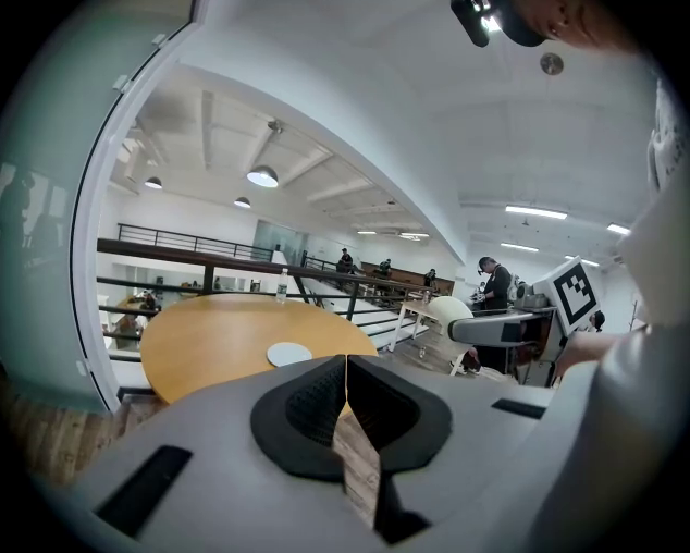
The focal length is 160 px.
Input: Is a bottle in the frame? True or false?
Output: true
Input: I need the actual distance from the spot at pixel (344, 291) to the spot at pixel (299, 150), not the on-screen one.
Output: 15.1 ft
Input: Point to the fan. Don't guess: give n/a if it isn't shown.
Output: n/a
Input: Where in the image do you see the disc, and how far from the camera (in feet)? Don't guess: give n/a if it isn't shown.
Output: (287, 353), 1.8 ft
